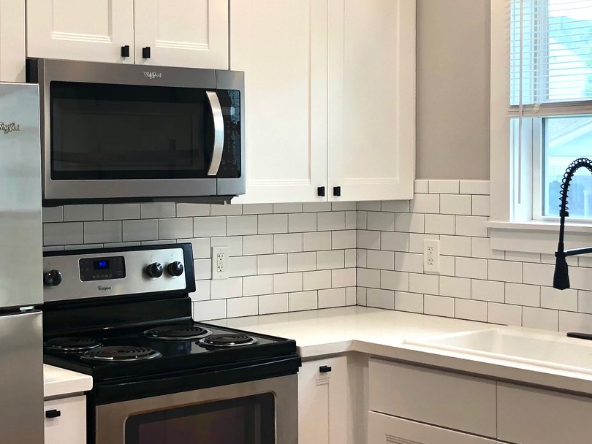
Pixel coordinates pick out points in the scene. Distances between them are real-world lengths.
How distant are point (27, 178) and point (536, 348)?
180 centimetres

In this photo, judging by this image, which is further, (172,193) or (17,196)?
(172,193)

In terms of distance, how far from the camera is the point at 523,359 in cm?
341

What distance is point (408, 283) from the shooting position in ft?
14.1

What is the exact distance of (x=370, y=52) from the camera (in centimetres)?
407

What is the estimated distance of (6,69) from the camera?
3069 mm

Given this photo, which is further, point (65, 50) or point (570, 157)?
point (570, 157)

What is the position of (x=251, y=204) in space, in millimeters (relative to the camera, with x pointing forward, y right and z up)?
(3979, -154, 60)

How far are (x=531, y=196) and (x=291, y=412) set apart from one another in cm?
115

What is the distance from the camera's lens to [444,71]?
13.6 feet

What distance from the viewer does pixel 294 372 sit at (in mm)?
3477

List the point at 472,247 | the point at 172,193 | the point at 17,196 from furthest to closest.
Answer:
1. the point at 472,247
2. the point at 172,193
3. the point at 17,196

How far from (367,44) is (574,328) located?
47.4 inches

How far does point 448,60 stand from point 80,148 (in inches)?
60.1

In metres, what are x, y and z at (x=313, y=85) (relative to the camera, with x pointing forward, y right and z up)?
(3.89, 0.06, 0.46)

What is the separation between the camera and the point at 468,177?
13.4ft

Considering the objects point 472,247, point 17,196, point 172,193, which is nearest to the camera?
point 17,196

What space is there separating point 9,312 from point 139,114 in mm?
836

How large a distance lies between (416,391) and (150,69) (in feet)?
4.11

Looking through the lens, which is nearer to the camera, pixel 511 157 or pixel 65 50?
pixel 65 50

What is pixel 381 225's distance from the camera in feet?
14.3

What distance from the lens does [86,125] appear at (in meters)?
3.22

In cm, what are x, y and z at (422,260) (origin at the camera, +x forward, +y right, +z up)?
(425, 46, -14)
